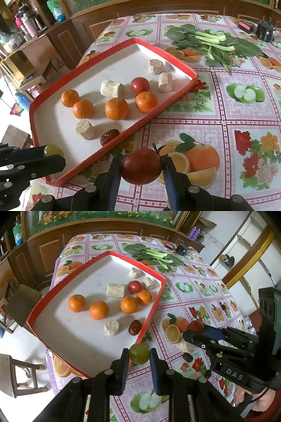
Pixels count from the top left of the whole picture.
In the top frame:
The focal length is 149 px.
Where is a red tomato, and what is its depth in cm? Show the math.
Pixel: (141, 166)
Edge pixels: (138, 148), (143, 185)
Size in the image = √((143 − 138)² + (185 − 148)²) = 37 px
Real size ≈ 2.8 cm
Distance from the camera = focal length × real size ÷ size in the image = 149 × 2.8 ÷ 37 = 11.3 cm
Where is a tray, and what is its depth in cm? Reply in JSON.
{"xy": [131, 128], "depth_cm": 19.5}
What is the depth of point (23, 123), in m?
1.428
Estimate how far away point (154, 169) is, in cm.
10.4
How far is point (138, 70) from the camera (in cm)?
29.0
